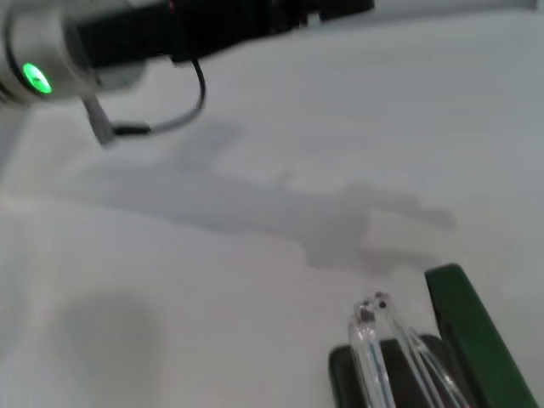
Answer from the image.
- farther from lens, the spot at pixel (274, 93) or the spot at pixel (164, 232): spot at pixel (274, 93)
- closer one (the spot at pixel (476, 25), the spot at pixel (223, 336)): spot at pixel (223, 336)
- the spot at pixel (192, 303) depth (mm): 330
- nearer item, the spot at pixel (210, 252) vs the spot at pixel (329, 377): spot at pixel (329, 377)
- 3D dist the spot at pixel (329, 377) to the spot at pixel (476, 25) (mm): 498
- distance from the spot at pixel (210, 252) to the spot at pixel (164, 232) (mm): 42
